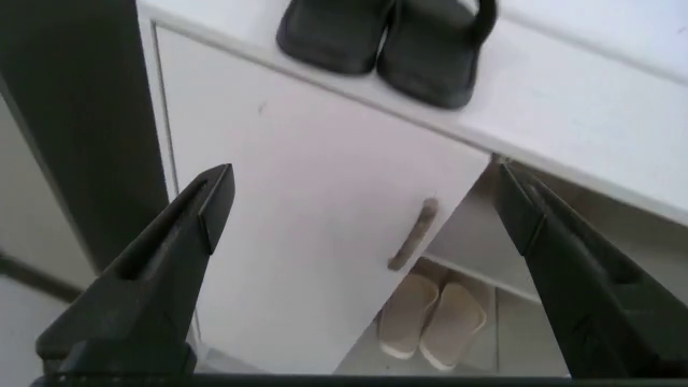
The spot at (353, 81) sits 28.1 centimetres from the camera.
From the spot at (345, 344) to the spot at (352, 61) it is 41.8 centimetres.
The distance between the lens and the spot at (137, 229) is 73.5 centimetres.
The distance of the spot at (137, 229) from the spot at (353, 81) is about 65.5 centimetres.
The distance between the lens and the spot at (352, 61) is 26.9 centimetres.
